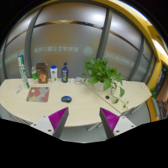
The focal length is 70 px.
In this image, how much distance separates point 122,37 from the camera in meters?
0.677

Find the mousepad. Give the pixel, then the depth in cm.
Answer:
(38, 94), 53.4 cm

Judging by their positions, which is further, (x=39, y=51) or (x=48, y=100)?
(x=39, y=51)

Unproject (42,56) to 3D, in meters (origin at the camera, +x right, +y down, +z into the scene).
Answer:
(-0.542, -0.353, 0.669)

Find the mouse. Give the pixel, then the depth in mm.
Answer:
(67, 99), 539 mm

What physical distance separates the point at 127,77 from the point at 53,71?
56.34 inches

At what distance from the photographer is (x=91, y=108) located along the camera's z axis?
0.549 m

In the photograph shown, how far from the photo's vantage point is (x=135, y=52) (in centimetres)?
86.5

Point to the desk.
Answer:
[82, 106]

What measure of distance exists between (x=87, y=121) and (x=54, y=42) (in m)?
0.882

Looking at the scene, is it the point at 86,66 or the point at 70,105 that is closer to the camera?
the point at 70,105

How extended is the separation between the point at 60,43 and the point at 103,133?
1638 mm

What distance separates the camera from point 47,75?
676mm

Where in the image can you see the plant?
(105, 77)

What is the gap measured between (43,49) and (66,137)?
138.9cm

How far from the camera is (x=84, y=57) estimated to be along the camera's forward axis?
0.819 metres

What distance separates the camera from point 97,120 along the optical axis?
45.7cm

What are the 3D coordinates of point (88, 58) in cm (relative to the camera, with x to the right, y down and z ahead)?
(6.4, -34.6, 83.8)

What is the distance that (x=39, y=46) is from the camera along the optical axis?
0.574 meters

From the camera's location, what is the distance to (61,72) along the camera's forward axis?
687mm

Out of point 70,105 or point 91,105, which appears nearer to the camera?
point 70,105
